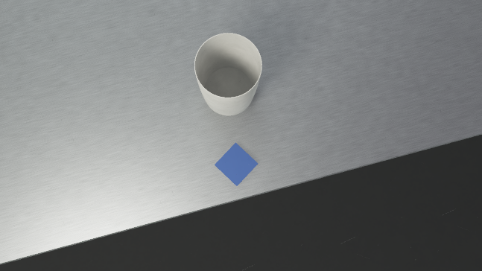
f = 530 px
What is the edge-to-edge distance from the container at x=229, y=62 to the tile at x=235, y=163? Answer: roughly 2.4 inches
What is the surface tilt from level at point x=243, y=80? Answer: roughly 1°
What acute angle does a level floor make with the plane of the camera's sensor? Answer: roughly 9°
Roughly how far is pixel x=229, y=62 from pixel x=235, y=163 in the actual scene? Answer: roughly 8.8 inches
